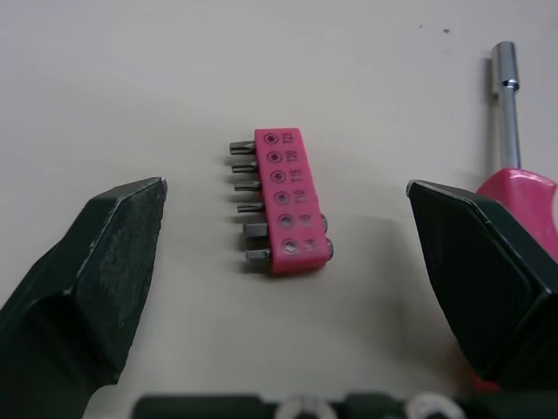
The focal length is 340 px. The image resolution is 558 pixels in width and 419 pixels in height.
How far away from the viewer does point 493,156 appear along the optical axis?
0.434 ft

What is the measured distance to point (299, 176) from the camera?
0.364 feet

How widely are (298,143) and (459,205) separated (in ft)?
0.197

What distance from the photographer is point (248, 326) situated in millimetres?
94

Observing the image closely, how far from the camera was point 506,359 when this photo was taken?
0.204 ft

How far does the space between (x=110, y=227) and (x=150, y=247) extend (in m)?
0.022

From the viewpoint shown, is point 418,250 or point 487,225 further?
point 418,250

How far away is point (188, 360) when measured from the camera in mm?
88

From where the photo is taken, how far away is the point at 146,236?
0.083 m

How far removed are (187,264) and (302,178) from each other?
1.75 inches

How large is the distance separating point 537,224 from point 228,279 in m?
0.089

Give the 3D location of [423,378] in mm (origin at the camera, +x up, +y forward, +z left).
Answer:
(-42, 84, -36)

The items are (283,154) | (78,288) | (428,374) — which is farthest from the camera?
(283,154)

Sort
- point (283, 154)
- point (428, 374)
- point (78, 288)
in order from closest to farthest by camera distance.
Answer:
point (78, 288)
point (428, 374)
point (283, 154)

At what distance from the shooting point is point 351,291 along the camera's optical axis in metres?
0.099

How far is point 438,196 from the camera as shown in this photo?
81 millimetres

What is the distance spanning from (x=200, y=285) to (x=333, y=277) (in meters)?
0.039

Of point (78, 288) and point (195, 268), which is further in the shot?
point (195, 268)

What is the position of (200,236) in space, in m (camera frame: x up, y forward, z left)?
(-0.009, 0.109, 0.025)

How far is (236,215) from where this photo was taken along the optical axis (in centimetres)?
11.3

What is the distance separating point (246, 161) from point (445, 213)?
2.81 inches

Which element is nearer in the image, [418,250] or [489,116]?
[418,250]

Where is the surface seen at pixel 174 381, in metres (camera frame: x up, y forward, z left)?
(-0.043, 0.084, 0.026)
